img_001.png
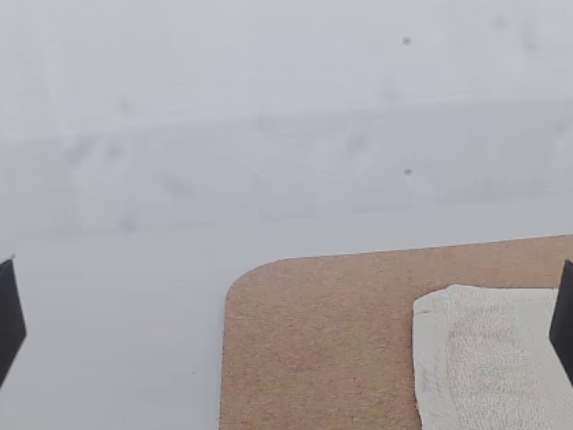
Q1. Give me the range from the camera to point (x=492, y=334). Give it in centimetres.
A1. About 38.6 cm.

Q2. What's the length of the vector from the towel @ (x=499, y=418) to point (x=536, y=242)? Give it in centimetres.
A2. About 14.8 cm.

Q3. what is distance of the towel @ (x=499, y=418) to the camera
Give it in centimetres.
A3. About 34.0 cm.

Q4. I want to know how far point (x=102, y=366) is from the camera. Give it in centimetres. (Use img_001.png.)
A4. About 39.6 cm.

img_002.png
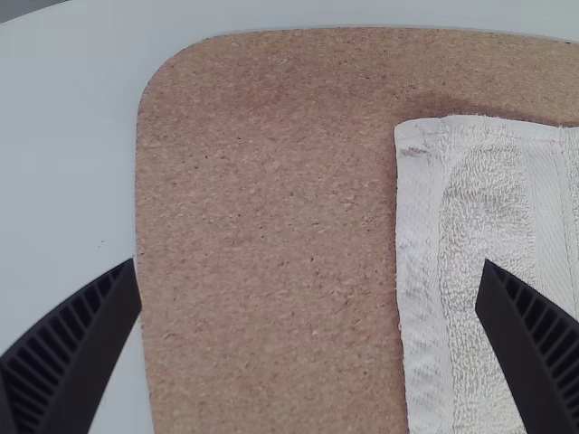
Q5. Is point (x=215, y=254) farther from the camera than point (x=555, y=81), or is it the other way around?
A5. Point (x=555, y=81).

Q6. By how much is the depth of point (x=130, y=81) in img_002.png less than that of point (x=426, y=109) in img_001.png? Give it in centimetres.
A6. 55.8 cm.

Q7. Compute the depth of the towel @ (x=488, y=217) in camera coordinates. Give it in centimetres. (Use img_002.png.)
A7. About 19.5 cm.

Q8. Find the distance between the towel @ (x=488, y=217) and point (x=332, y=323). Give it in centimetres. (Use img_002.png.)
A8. About 7.7 cm.

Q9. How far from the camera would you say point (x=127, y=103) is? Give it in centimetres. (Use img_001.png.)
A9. About 74.9 cm.

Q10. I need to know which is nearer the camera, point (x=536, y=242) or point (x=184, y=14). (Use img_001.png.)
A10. Point (x=536, y=242).

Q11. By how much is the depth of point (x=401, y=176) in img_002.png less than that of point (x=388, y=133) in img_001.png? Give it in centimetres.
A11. 58.1 cm.

